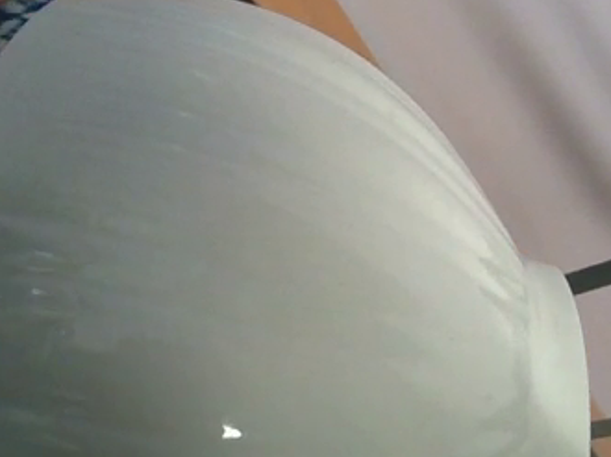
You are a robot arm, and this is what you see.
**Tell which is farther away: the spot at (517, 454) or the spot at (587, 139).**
The spot at (587, 139).

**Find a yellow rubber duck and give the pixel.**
No yellow rubber duck in this image.

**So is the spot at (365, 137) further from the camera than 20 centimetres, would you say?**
Nope.

